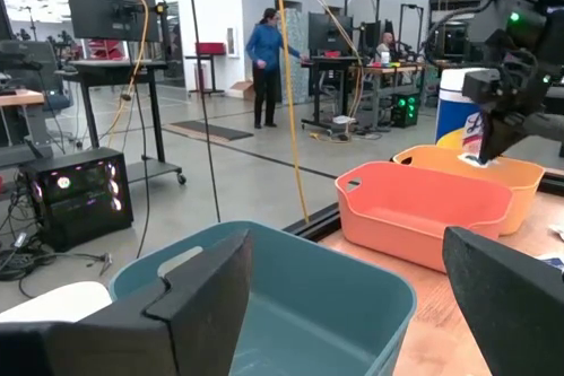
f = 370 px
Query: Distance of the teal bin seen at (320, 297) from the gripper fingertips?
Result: 232mm.
